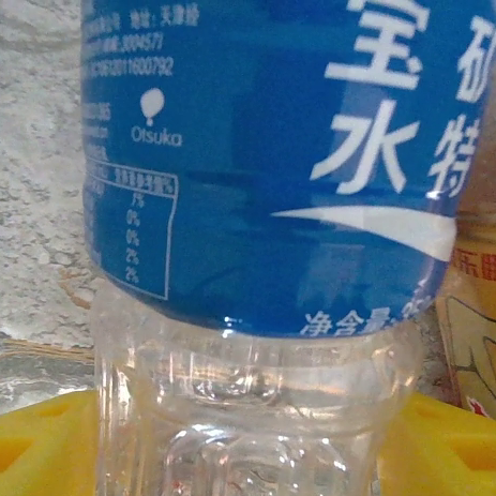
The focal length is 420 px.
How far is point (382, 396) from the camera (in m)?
0.076
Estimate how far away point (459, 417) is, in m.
0.075
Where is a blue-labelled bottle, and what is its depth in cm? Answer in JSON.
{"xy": [280, 147], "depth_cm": 5.2}
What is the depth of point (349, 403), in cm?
7.3
